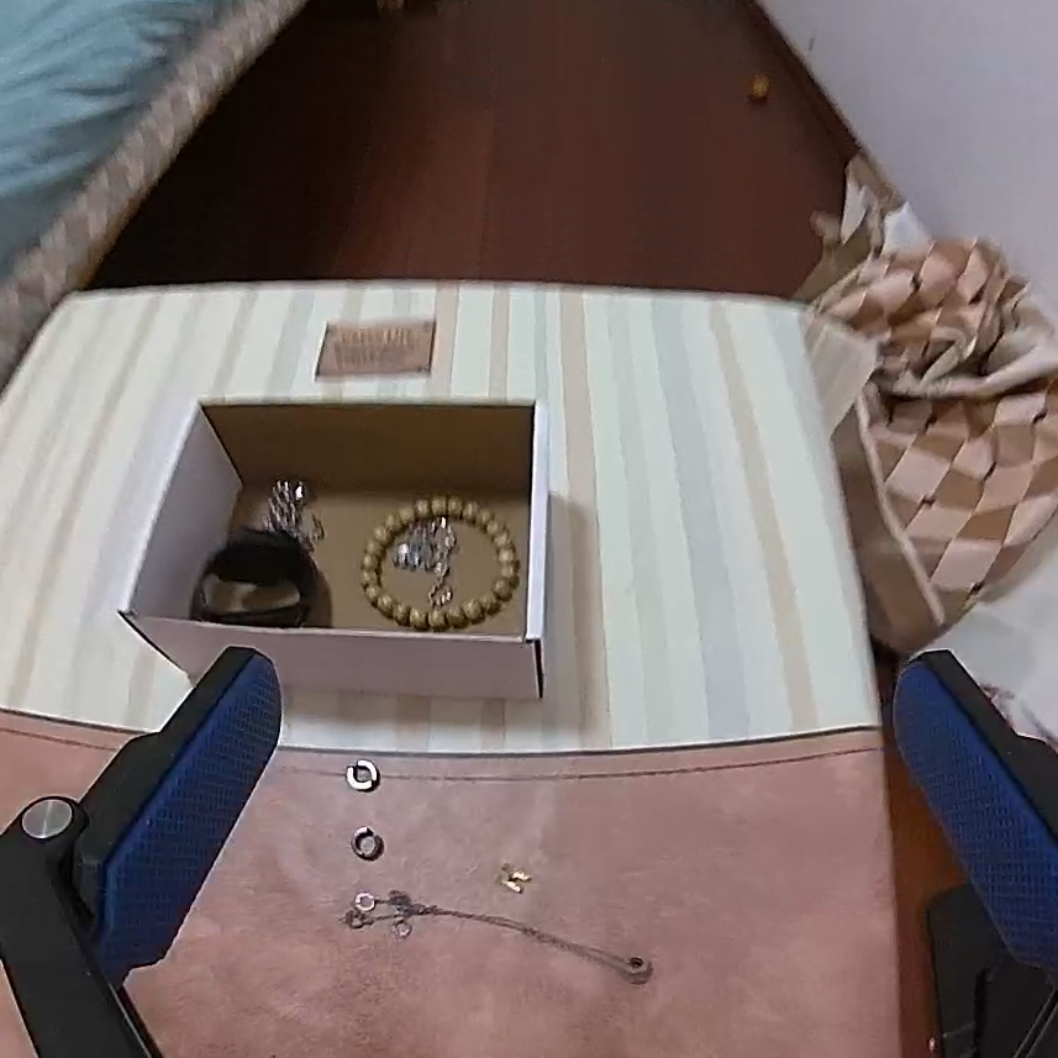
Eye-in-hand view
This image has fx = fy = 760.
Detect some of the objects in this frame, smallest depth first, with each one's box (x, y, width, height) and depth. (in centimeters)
silver jewelry: [342, 890, 311, 95]; 26.6 cm
wooden bead bracelet: [360, 495, 160, 137]; 34.6 cm
silver jewelry: [389, 515, 70, 94]; 37.5 cm
white cardboard box: [121, 400, 428, 300]; 37.7 cm
silver jewelry: [262, 479, 63, 73]; 38.0 cm

